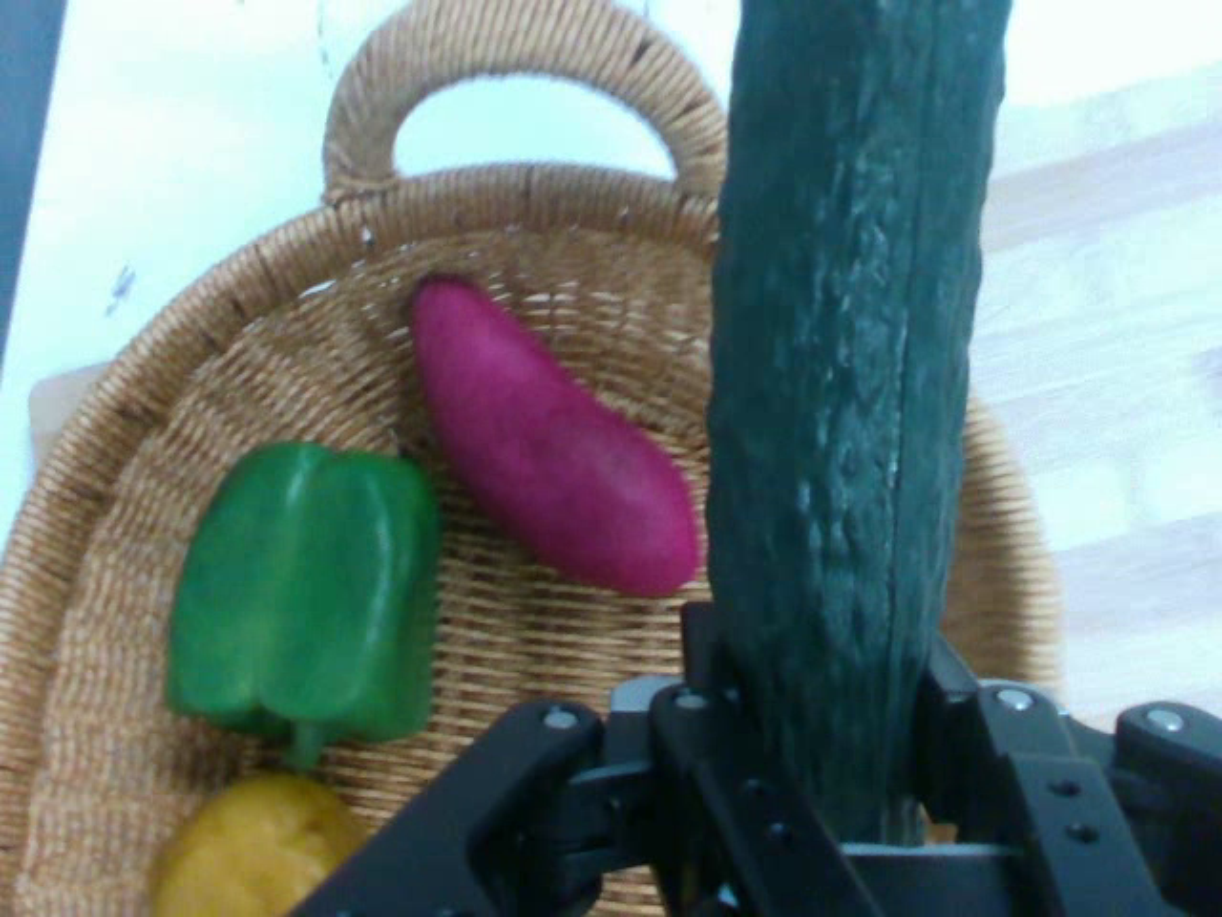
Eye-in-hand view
**Estimate where the magenta vegetable is relative to the camera in 3D, returning x, y, z in cm with axes x forward, y left, z up.**
[31.3, 1.0, -0.7]

**In cm, what is the displacement from the camera's optical center to the cucumber? Use the axes x forward, y left, z up.**
[13.2, -2.9, 4.1]

